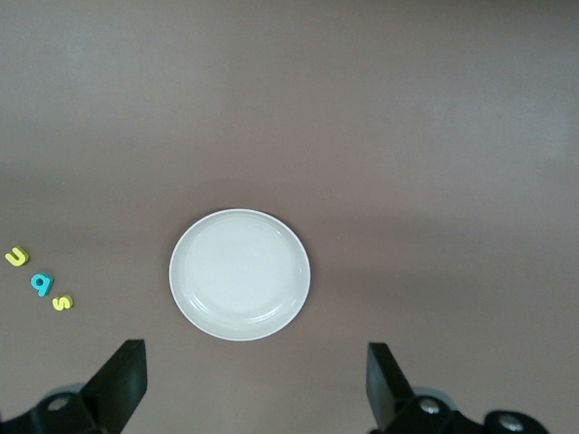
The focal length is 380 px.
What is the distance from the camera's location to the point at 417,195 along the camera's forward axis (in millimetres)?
543

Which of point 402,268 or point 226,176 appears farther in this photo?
point 402,268

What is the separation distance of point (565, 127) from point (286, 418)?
2.003 ft

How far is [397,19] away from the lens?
490 mm

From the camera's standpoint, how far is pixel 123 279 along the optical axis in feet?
1.819

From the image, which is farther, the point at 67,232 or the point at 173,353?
the point at 173,353

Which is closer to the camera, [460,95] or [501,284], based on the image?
[460,95]

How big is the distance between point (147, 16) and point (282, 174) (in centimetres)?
26.9

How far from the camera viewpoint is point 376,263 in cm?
56.3

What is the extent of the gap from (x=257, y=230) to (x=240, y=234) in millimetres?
24

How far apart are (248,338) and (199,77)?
0.377 meters

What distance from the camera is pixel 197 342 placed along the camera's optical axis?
58.1 centimetres

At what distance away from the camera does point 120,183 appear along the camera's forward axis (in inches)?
20.56

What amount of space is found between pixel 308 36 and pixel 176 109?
20.0cm

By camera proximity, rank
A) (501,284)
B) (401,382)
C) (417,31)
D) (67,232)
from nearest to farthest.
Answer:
(401,382) → (417,31) → (67,232) → (501,284)

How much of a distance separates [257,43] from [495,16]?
31.7 centimetres

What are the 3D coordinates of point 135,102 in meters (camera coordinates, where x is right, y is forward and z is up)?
(-0.206, 0.499, 0.154)

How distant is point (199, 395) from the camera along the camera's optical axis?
602mm

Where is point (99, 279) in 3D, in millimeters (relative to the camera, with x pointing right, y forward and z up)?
(-282, 553, -93)

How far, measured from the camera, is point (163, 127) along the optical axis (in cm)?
50.8

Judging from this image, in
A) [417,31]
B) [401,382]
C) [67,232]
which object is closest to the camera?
[401,382]

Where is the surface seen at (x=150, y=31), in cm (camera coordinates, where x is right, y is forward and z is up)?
(-18.1, 48.0, 24.0)

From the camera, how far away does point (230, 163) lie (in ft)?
1.715
